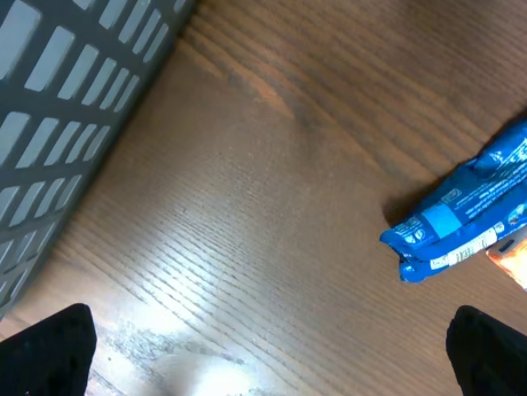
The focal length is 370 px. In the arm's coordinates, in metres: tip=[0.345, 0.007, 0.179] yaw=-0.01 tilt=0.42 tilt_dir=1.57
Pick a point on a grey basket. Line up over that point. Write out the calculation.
Grey basket: at (30, 61)
Going straight down, the gripper lands at: (267, 228)
Error right in the picture ≈ -0.086 m
Error up in the picture ≈ 0.079 m
Picture right, in the arm's axes = (cos(yaw), sin(yaw)) = (cos(-0.01), sin(-0.01)) = (1.000, -0.010)
Picture up, in the arm's axes = (-sin(yaw), cos(yaw)) = (0.010, 1.000)
Move = error right × picture right + error up × picture up = -0.086 × (1.000, -0.010) + 0.079 × (0.010, 1.000) = (-0.085, 0.080) m
Target = tip + move = (0.345, 0.007) + (-0.085, 0.080) = (0.260, 0.087) m
Length of the move = √((-0.085)² + 0.080²) = 0.117 m
Already lined up (within 0.02 m)? 0.117 ≥ 0.02, so no
